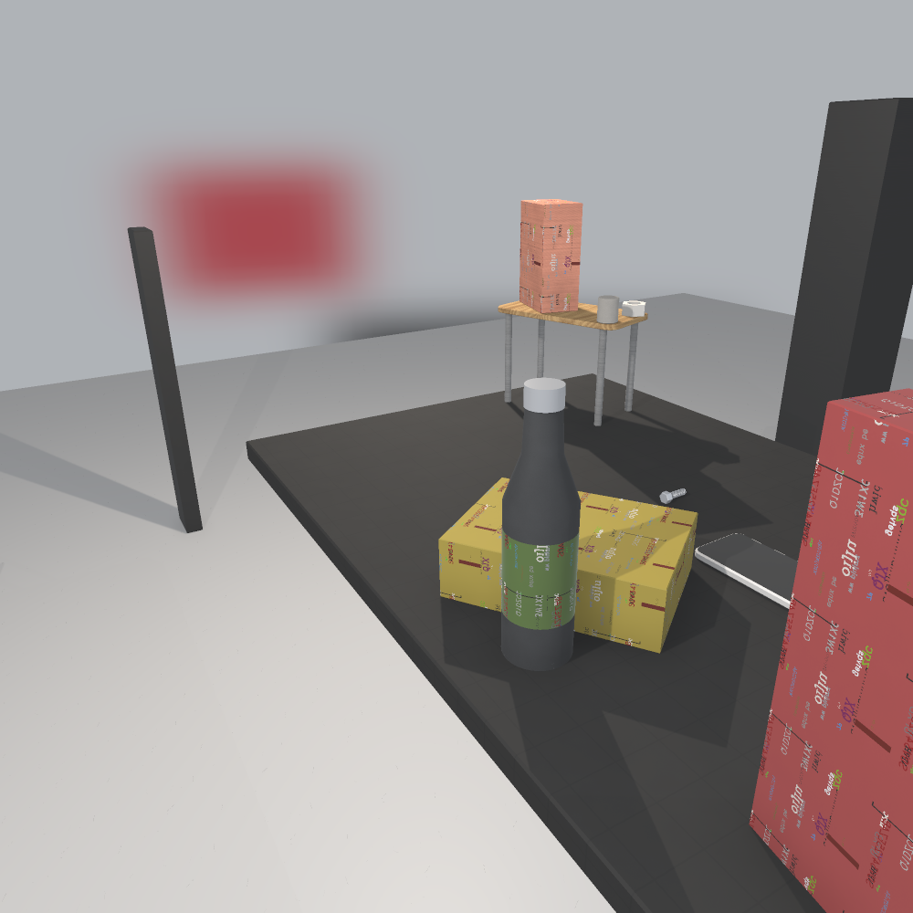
### Straight-line distance, the bottle @ (540, 538) to the cylinder @ (607, 309)? Roughly is fine. Tell me briefly.
It comes to 575 millimetres.

### How far into the scene is the cylinder @ (607, 309), counting from the camera? Roughly is fine. Tell me briefly.
About 1036 millimetres from the camera.

### What is the direct line distance between the surface at (791, 488) and the box @ (550, 255)? Roughly is fine. Tell me briefly.
Close to 467 millimetres.

